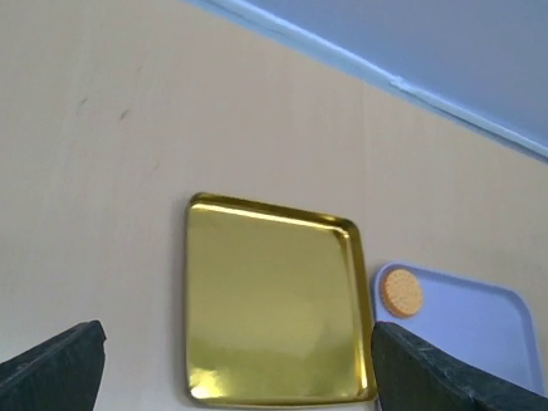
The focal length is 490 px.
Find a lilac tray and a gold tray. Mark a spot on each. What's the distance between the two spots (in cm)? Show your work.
Lilac tray: at (476, 321), depth ≈ 52.2 cm
Gold tray: at (279, 321), depth ≈ 41.8 cm
Gap across the image ≈ 21.6 cm
Depth gap = 52.2 − 41.8 = 10.4 cm
Distance = √(gap across the image² + depth gap²) = √(21.6² + 10.4²) = 24.0 cm
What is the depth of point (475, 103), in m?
0.640
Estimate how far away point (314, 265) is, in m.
0.452
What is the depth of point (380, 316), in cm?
46.7
